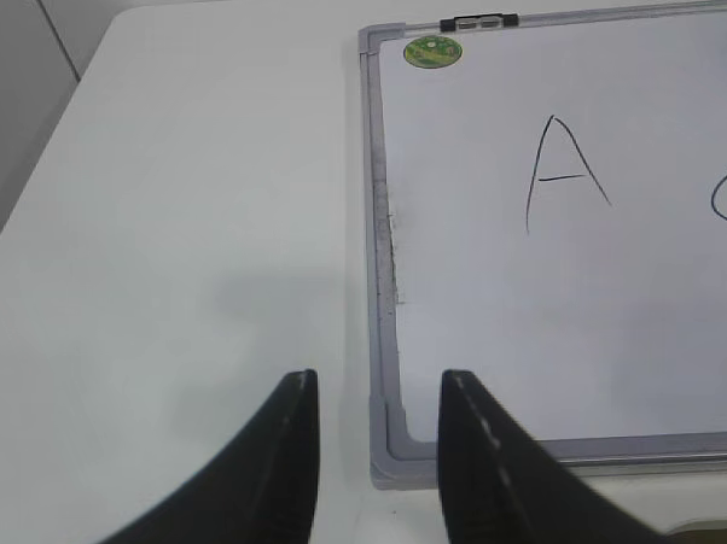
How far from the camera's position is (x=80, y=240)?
1.507ft

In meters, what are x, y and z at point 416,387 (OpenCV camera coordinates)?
(0.031, 0.068, 0.350)

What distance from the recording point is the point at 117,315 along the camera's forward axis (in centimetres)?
41.0

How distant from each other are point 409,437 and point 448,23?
439 millimetres

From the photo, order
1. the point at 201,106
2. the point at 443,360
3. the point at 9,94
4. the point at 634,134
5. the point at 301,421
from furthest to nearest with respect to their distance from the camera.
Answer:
the point at 9,94 → the point at 201,106 → the point at 634,134 → the point at 443,360 → the point at 301,421

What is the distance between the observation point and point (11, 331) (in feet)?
1.342

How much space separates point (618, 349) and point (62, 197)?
1.428 feet

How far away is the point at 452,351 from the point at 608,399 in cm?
9.0

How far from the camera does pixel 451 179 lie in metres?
0.460

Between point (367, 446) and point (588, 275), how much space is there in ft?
0.596

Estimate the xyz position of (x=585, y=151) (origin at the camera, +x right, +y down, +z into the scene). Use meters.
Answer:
(0.174, -0.095, 0.466)

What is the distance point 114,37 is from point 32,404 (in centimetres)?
44.4

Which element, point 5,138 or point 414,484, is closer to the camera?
point 414,484

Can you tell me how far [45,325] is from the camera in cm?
41.0

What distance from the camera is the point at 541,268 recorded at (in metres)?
0.397

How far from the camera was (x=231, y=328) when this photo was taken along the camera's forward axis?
394 mm

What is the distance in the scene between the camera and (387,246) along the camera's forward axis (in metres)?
0.422

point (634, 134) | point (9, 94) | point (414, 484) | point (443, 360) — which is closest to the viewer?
point (414, 484)

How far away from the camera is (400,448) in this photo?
32.3cm

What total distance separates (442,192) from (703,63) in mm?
282

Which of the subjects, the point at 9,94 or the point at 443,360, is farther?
the point at 9,94

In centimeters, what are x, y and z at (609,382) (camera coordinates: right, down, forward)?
(14.0, 6.3, 34.0)

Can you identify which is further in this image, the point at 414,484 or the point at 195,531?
the point at 414,484
